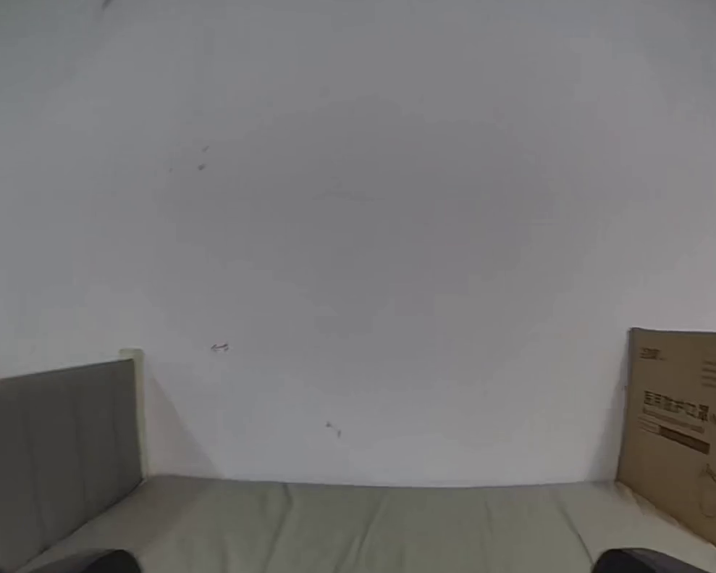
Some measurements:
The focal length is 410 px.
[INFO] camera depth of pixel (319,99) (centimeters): 119.5
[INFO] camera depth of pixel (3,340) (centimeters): 111.6
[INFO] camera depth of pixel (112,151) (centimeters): 118.0
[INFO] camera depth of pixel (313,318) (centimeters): 112.9
